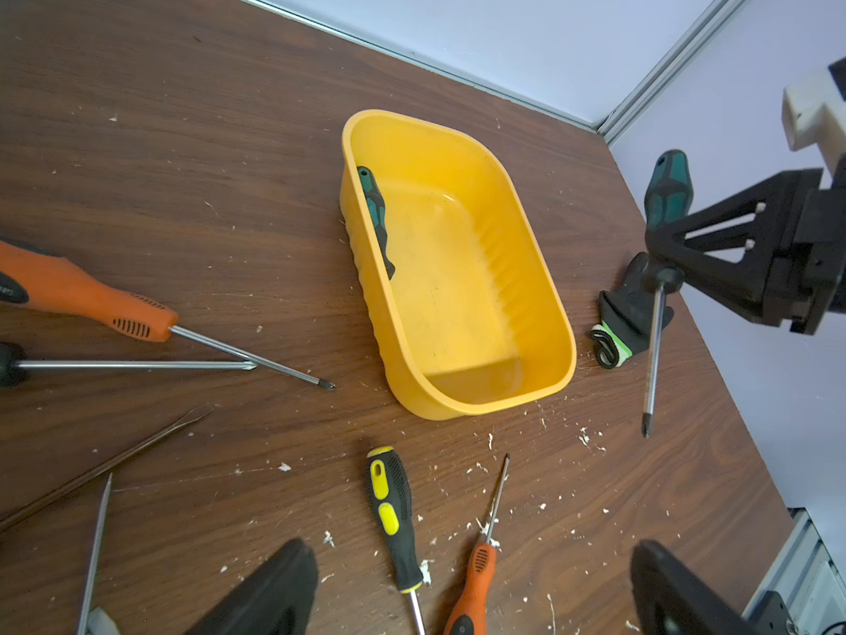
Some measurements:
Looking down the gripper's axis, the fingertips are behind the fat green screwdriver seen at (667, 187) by 9 inches.
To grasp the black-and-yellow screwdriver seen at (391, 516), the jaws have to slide left.
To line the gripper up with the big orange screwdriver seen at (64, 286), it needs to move 8 inches left.
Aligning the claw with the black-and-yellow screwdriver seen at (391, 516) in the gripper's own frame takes 2 inches left and 4 inches down.
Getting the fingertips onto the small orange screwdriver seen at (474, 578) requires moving 0 inches right, 6 inches down and 3 inches forward.
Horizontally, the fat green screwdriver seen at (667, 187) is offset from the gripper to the right.
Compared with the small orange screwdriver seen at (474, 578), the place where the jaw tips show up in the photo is higher.
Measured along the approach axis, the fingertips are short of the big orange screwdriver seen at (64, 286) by 4 inches.
